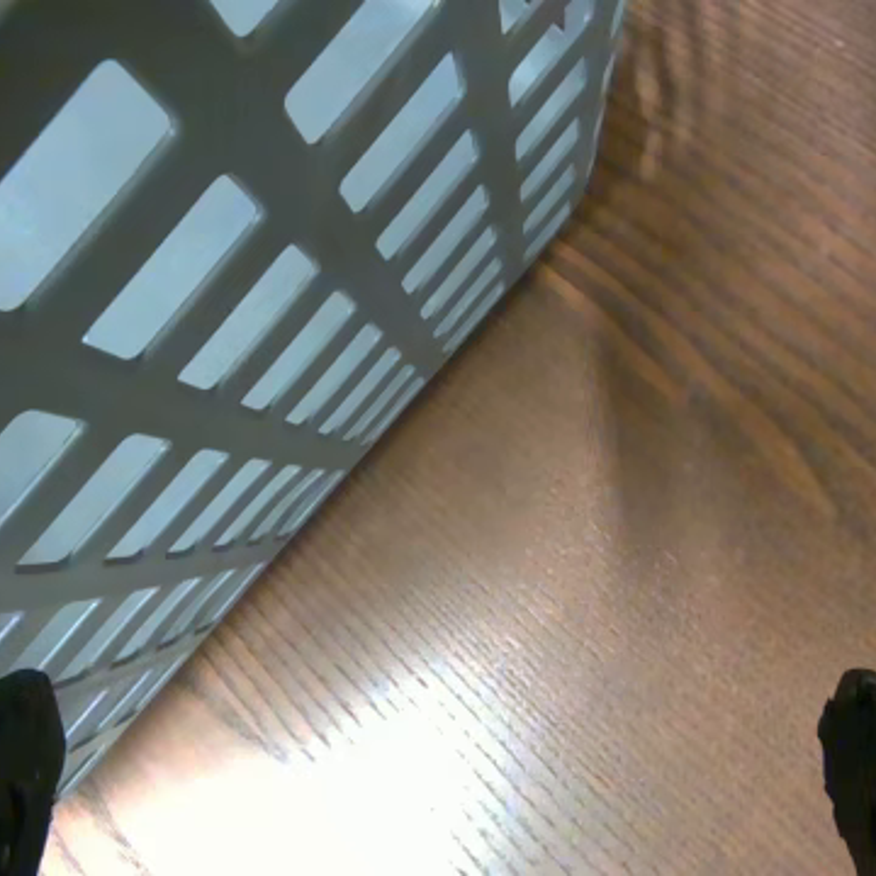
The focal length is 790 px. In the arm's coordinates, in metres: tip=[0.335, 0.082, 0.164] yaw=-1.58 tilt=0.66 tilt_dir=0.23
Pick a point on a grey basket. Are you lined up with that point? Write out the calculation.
Grey basket: pixel (79, 276)
Going straight down, the gripper lands at: (522, 635)
Gap right in the picture: about -0.031 m
Gap up in the picture: about 0.047 m
Picture right, in the arm's axes = (cos(yaw), sin(yaw)) = (cos(-1.58), sin(-1.58)) = (-0.009, -1.000)
Picture up, in the arm's axes = (-sin(yaw), cos(yaw)) = (1.000, -0.009)
Move = gap right * picture right + gap up * picture up = -0.031 * (-0.009, -1.000) + 0.047 * (1.000, -0.009) = (0.047, 0.031) m
Target = tip + move = (0.335, 0.082) + (0.047, 0.031) = (0.382, 0.113) m
Distance to move = sqrt(0.047^2 + 0.031^2) = 0.056 m
Lined up (within 0.02 m)? 0.056 >= 0.02, so no
